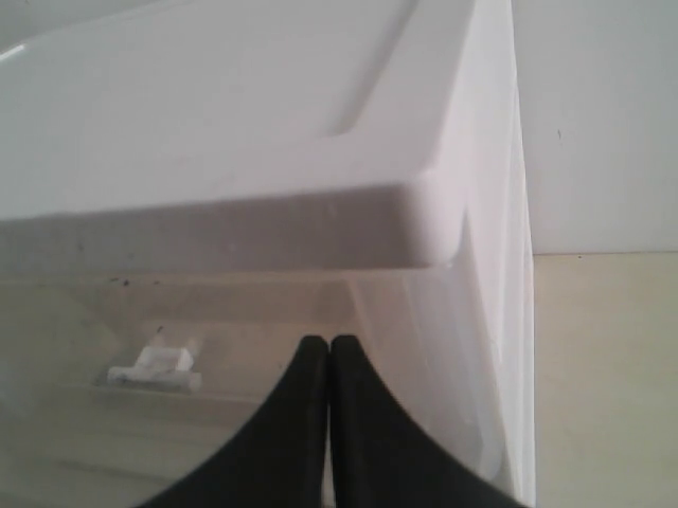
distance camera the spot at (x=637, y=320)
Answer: 12.9 in
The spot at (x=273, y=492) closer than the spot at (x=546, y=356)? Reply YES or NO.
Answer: YES
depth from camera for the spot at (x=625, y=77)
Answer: 12.0 in
